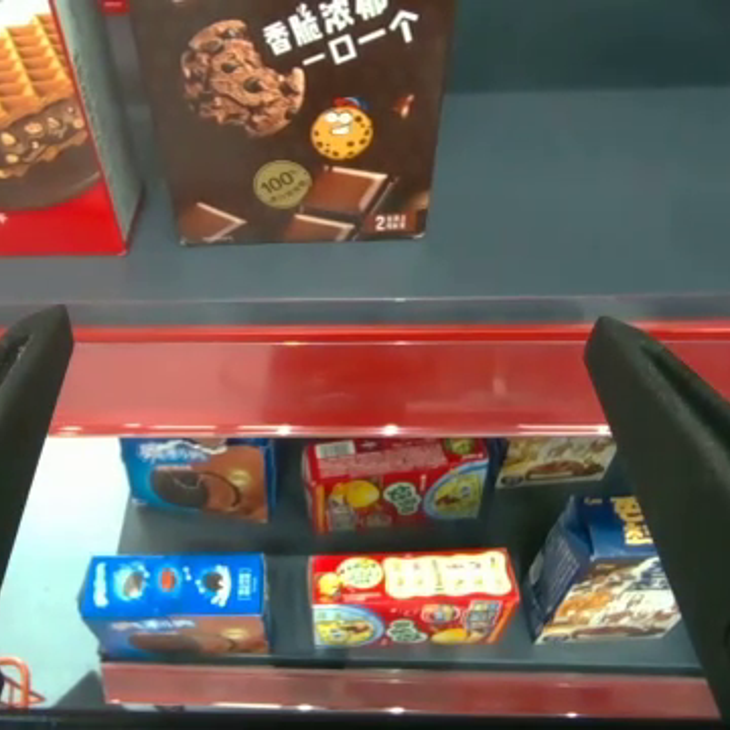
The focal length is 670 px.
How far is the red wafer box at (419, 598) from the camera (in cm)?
45.1
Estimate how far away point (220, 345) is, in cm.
20.5
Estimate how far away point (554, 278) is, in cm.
21.2
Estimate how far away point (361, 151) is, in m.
0.20
